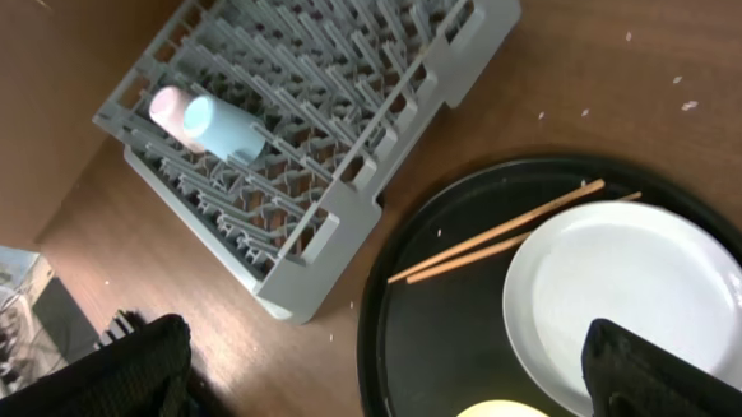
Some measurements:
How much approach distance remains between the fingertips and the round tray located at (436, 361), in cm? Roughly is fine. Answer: around 23cm
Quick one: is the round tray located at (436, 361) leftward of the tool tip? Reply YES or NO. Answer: NO
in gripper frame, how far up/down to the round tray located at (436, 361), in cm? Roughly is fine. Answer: 26cm down
